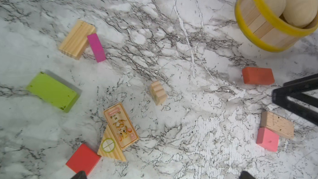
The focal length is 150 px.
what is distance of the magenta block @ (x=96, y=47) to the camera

23.2 cm

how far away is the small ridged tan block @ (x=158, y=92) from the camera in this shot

23.3 cm

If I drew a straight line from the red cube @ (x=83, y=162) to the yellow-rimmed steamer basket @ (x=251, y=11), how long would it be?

39.6 cm

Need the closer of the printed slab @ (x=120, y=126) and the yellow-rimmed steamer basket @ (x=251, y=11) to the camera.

the printed slab

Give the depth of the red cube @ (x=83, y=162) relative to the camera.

20.0 cm

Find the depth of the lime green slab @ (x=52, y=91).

21.5 cm

